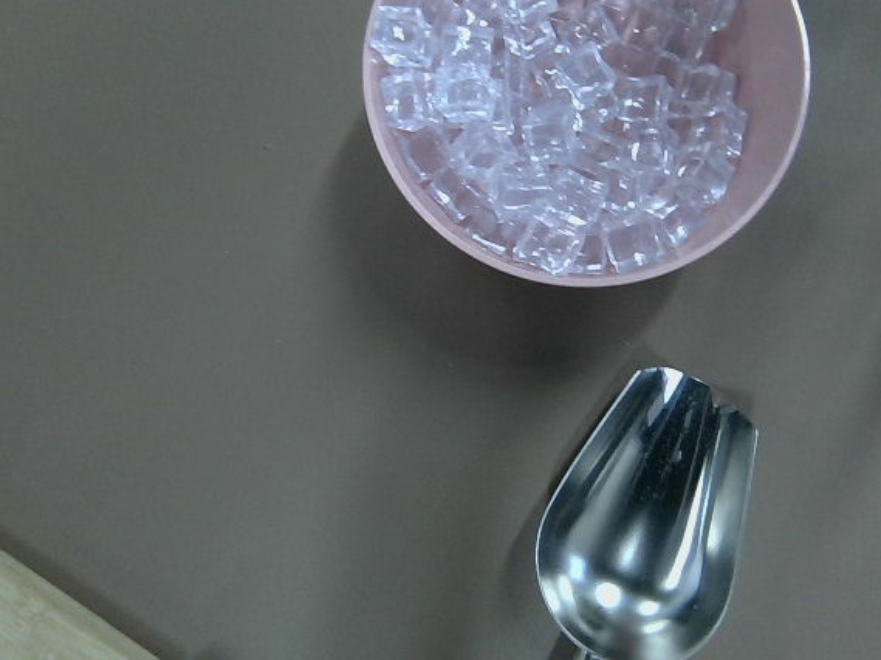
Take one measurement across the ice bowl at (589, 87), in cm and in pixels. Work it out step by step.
Real size: about 19.5 cm
Edges: (364, 102), (807, 102)
Size in the image = 807 - 364 = 443 px
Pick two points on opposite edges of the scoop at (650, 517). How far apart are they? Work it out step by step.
Real size: about 9.9 cm
Edges: (549, 499), (742, 534)
Size in the image = sqrt((742 - 549)^2 + (534 - 499)^2) = 196 px
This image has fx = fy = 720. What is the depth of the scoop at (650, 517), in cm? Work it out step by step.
Depth = focal length * real size / size in the image = 720 * 9.9 / 196 = 36.4 cm
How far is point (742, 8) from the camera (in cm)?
34.8
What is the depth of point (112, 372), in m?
0.408
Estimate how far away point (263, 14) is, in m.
0.430
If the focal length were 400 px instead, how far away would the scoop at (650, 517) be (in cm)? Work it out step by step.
Depth = focal length * real size / size in the image = 400 * 9.9 / 196 = 20.2 cm
